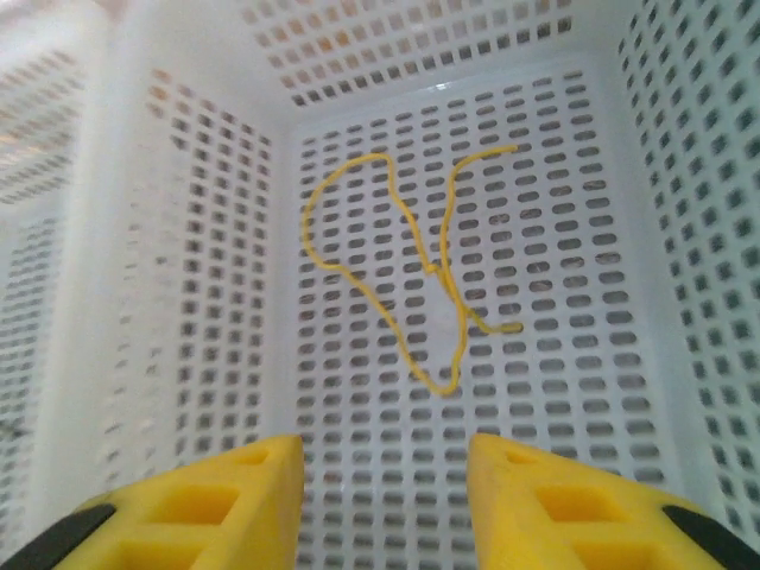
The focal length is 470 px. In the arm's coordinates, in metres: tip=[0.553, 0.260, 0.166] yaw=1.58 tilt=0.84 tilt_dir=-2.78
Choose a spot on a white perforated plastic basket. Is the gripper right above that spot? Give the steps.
White perforated plastic basket: at (175, 333)
Spot straight below the gripper: (492, 444)
Error right in the picture ≈ -0.130 m
Error up in the picture ≈ 0.048 m
Picture right, in the arm's axes = (cos(yaw), sin(yaw)) = (cos(1.58), sin(1.58)) = (-0.009, 1.000)
Picture up, in the arm's axes = (-sin(yaw), cos(yaw)) = (-1.000, -0.009)
Move = error right × picture right + error up × picture up = -0.130 × (-0.009, 1.000) + 0.048 × (-1.000, -0.009) = (-0.047, -0.130) m
Target = tip + move = (0.553, 0.260) + (-0.047, -0.130) = (0.506, 0.130) m
Length of the move = √((-0.047)² + (-0.130)²) = 0.138 m
Lined up (within 0.02 m)? 0.138 ≥ 0.02, so no
